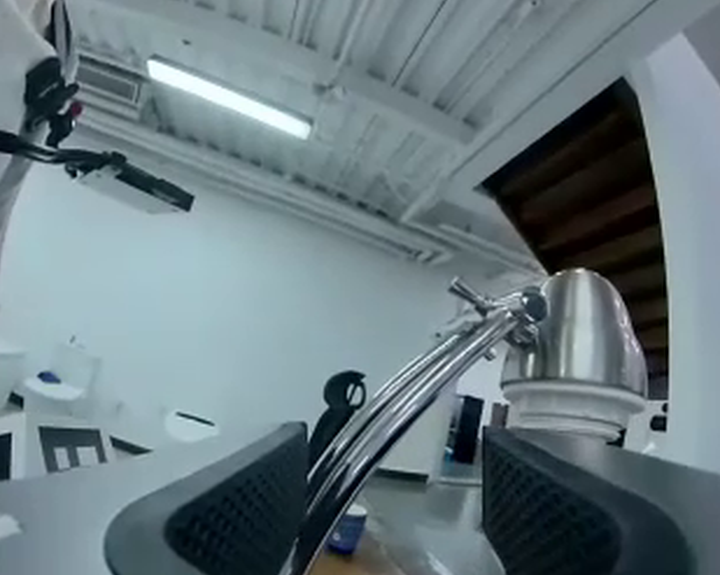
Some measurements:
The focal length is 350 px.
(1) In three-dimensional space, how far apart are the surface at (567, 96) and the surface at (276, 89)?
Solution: approx. 1.74 m
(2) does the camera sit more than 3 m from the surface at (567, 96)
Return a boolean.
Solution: false
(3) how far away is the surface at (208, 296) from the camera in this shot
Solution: approx. 2.70 m
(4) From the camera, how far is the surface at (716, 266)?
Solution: approx. 0.81 m
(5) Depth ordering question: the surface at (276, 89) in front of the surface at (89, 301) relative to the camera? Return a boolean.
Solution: true
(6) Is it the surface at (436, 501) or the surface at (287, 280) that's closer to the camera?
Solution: the surface at (436, 501)
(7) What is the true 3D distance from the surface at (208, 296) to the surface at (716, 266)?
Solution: approx. 3.00 m
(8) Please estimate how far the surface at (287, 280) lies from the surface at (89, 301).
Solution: approx. 1.59 m
